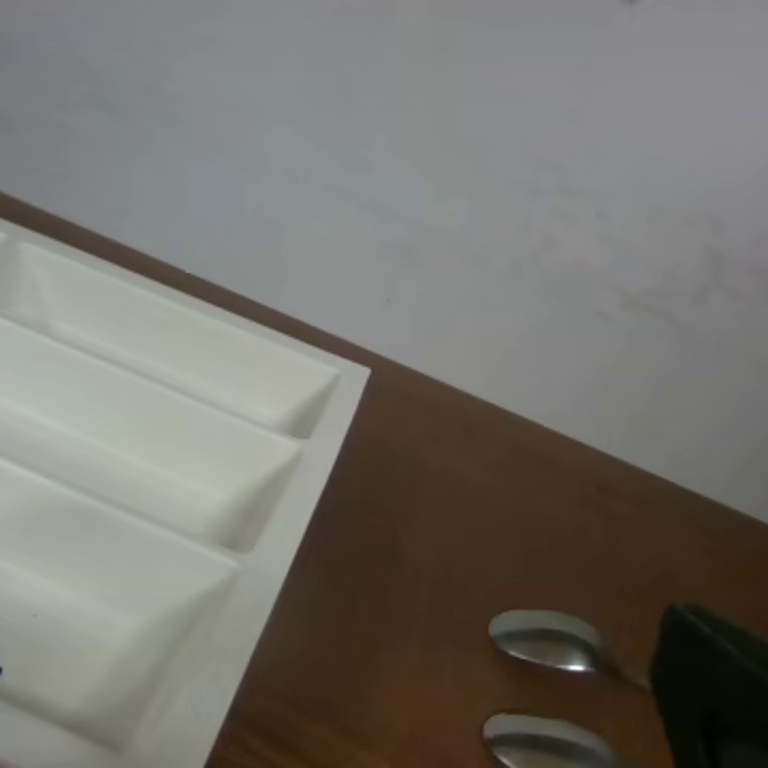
the shiny metal utensil near 547,638 in-plane fingertip correction: 0.123 m right / 0.208 m down
the shiny metal utensil near 547,638 distance to camera: 0.370 m
